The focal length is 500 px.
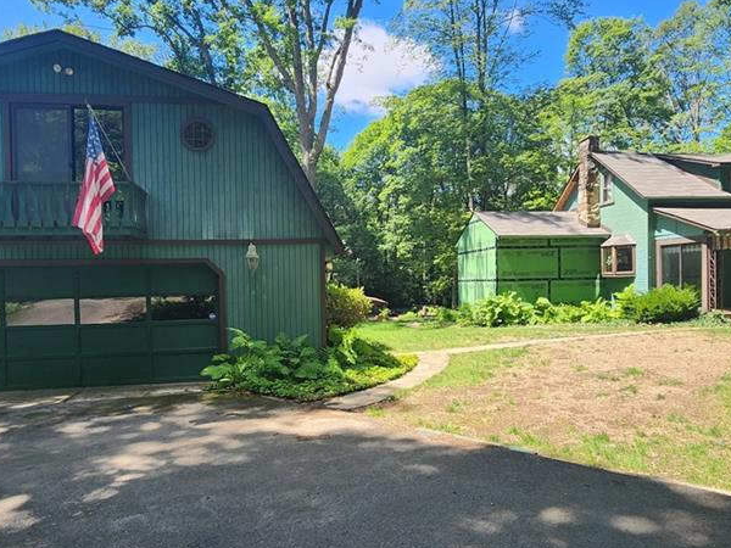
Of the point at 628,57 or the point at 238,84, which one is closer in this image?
the point at 238,84

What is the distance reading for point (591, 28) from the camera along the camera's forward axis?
32.4m

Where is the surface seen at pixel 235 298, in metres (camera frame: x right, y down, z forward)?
(-2.66, 0.52, 10.15)

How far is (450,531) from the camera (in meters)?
3.76

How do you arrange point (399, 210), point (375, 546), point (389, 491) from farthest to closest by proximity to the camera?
point (399, 210)
point (389, 491)
point (375, 546)

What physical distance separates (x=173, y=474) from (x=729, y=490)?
5.36 meters

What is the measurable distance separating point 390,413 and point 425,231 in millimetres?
20227

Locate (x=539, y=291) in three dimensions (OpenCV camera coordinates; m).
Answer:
(7.28, 0.76, 21.15)

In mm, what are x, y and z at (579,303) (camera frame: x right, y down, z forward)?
(8959, 1274, 21146)

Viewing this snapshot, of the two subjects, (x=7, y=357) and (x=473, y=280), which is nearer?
(x=7, y=357)

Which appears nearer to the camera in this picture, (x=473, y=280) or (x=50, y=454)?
(x=50, y=454)

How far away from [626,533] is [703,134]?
37.5 metres

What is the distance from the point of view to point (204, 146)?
10.0 metres

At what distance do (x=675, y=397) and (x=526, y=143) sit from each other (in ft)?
78.1

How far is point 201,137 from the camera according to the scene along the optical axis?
10036 mm

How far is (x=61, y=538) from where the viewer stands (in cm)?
377

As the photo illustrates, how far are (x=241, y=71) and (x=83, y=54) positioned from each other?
48.3 ft

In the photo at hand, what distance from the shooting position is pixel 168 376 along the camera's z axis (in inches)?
395

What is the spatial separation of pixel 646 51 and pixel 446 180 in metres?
16.6

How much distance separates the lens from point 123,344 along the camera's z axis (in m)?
9.89

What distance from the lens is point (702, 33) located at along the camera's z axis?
31692 millimetres

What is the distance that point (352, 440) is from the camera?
622cm

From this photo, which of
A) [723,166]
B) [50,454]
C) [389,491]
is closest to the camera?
[389,491]
